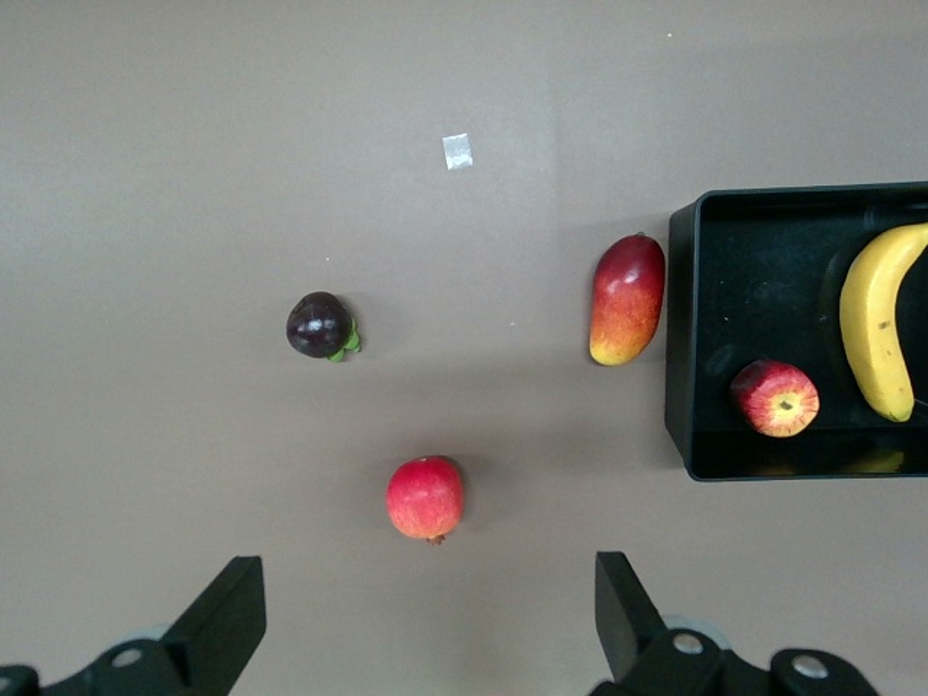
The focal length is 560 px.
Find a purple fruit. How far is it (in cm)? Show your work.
Position in the image: (319, 326)
Opposite edges: (286, 326), (355, 326)
Size in the image = 355 - 286 = 69 px
True size ~ 6.3 cm
Distance from the camera = focal length * true size / size in the image = 560 * 6.3 / 69 = 51.1 cm
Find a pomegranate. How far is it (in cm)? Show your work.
Position in the image: (424, 498)
Opposite edges: (425, 457), (425, 540)
Size in the image = 540 - 457 = 83 px
True size ~ 7.8 cm
Distance from the camera = focal length * true size / size in the image = 560 * 7.8 / 83 = 52.6 cm
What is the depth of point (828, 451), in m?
0.508
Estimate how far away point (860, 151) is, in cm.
51.0
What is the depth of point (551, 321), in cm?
55.2
